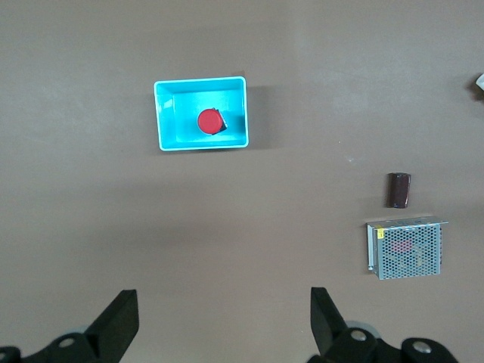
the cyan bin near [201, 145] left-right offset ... 6.2 cm to the left.
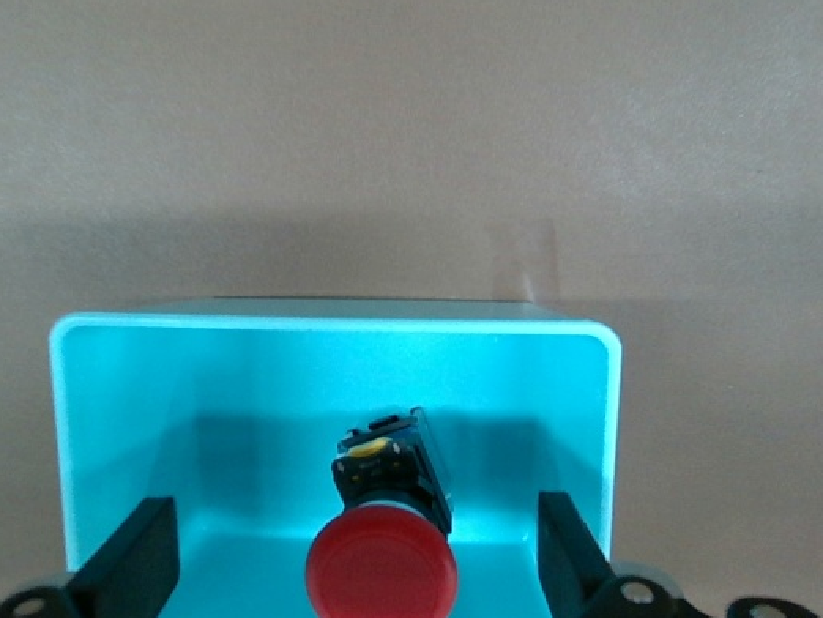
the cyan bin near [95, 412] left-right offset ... 7.3 cm to the left.
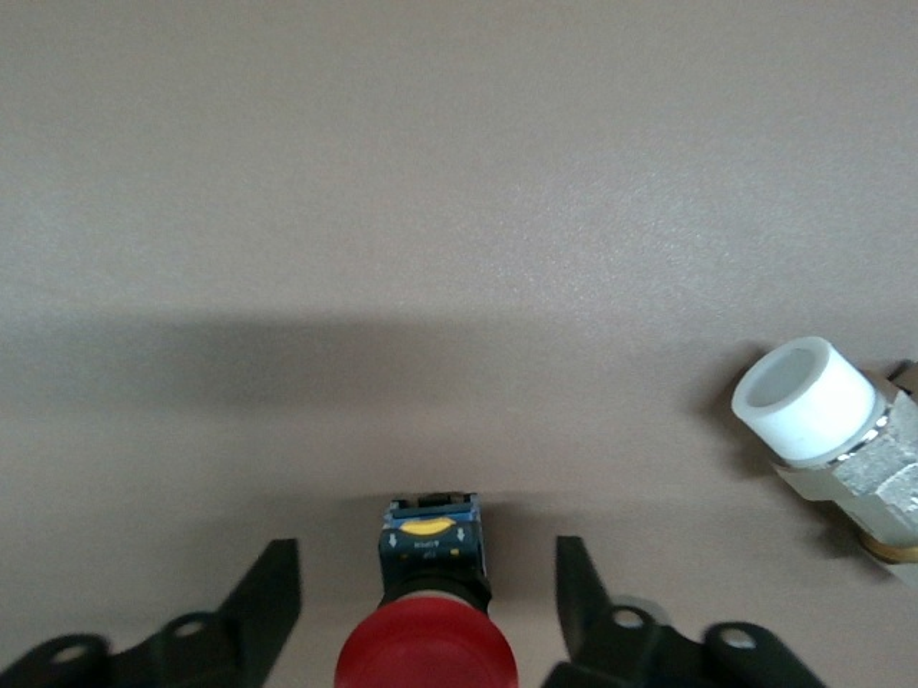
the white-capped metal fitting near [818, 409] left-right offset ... 10.7 cm to the right.
